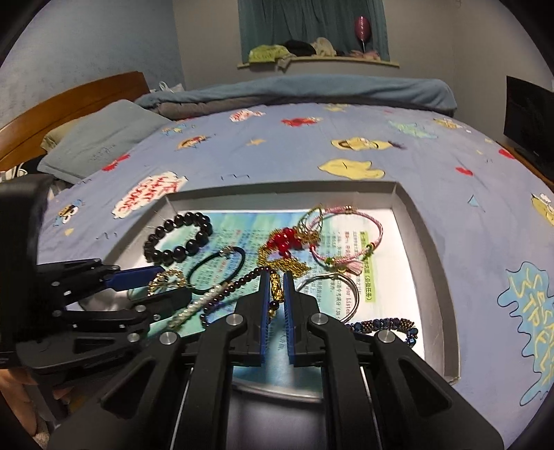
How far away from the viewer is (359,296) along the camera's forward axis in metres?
0.14

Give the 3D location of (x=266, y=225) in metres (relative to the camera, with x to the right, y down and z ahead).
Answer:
(-0.008, -0.002, 0.226)

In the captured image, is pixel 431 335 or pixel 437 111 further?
pixel 437 111

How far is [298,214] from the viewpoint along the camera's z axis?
230mm

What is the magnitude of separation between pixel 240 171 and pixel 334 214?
0.20 metres

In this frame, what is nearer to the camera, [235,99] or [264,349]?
[264,349]

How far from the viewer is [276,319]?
0.14 metres

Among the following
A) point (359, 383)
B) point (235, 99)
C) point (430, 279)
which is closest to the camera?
point (359, 383)

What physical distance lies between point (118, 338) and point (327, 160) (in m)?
0.36

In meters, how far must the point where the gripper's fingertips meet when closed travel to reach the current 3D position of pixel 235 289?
0.05

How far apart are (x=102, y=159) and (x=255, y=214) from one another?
74.7 cm

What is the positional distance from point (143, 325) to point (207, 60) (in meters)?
2.50

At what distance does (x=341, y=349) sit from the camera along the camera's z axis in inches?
2.42

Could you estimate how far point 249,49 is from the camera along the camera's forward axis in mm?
1588

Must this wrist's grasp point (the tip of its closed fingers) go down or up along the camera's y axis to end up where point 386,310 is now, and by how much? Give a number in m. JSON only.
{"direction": "down", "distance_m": 0.023}

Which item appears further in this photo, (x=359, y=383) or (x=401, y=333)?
(x=401, y=333)

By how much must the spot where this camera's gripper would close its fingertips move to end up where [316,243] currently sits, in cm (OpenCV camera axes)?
(3.8, -2.1, 6.5)

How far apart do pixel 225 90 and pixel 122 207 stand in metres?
0.92

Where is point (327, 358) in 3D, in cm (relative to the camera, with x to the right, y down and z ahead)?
(1.8, 4.4, 6.0)

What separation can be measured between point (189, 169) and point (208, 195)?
0.20 metres

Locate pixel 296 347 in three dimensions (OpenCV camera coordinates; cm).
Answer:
(0.8, 4.3, 6.8)

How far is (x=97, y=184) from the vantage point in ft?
1.50

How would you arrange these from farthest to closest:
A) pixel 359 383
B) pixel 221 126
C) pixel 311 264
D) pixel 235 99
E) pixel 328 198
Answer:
pixel 235 99 > pixel 221 126 > pixel 328 198 > pixel 311 264 > pixel 359 383

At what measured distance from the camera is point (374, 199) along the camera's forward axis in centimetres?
20.7

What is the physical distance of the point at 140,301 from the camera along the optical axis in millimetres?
118

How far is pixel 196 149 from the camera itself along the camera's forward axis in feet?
1.71

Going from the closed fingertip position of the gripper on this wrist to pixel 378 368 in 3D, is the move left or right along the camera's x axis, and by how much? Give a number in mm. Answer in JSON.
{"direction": "right", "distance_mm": 35}
